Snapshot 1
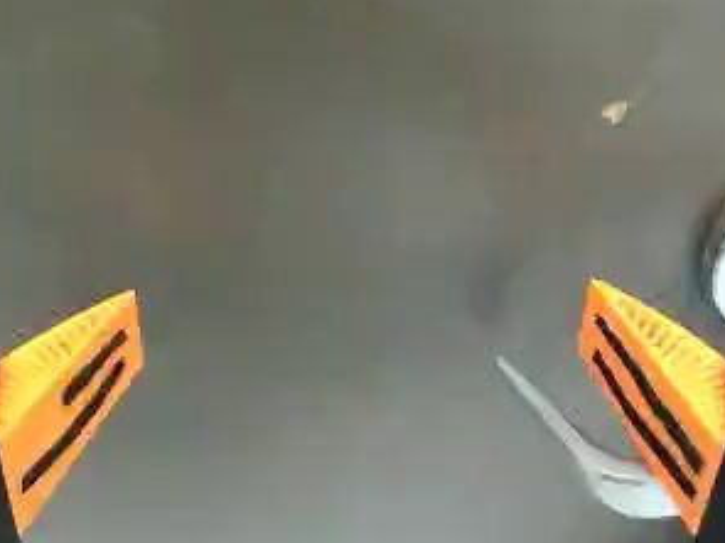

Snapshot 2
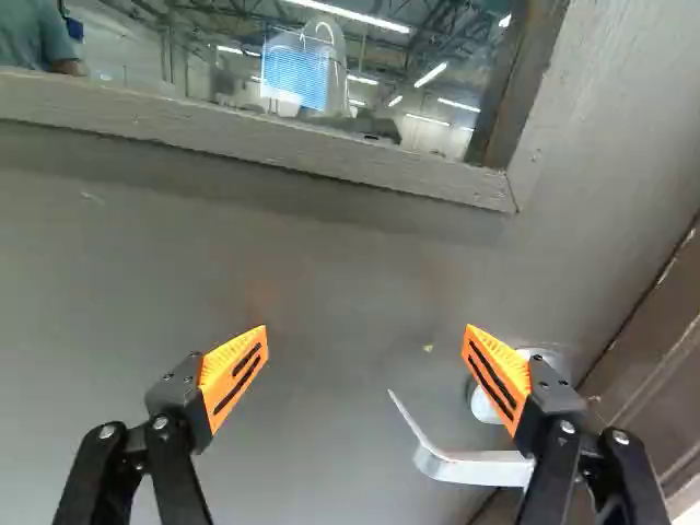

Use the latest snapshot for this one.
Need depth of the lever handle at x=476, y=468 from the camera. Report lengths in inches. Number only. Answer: 6.3
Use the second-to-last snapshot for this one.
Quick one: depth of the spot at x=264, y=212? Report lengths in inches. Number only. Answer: 7.1
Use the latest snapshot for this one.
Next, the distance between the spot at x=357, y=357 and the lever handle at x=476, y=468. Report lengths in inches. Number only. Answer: 4.0
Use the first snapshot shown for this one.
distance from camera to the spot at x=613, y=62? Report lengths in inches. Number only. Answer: 6.1
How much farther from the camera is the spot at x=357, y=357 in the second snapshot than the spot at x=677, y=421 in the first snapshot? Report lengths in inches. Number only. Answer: 2.5
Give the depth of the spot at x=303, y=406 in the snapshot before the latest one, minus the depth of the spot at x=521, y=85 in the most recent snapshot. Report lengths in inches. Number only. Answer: 4.2
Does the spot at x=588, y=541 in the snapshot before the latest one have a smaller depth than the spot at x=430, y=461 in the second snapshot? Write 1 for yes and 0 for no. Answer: 0
